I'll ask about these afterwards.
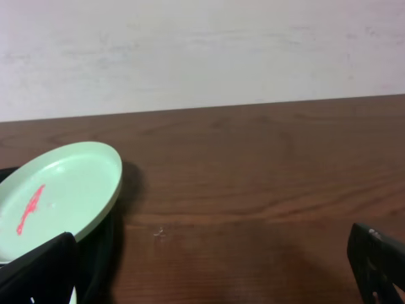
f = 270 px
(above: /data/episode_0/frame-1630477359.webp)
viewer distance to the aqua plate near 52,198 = 357 millimeters
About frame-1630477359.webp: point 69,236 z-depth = 92 millimeters
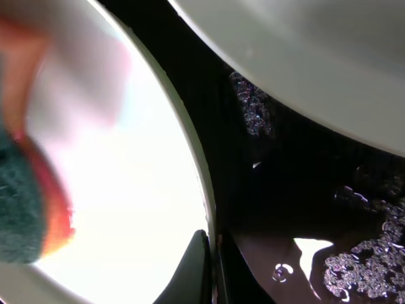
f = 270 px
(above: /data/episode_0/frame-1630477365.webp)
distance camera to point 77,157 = 121 millimeters
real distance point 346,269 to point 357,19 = 74 millimeters
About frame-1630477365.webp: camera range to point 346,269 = 88 millimeters
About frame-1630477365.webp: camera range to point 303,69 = 66 millimeters
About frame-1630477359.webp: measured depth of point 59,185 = 376 millimeters
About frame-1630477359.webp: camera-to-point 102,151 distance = 397 millimeters
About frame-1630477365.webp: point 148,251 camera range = 119 millimeters
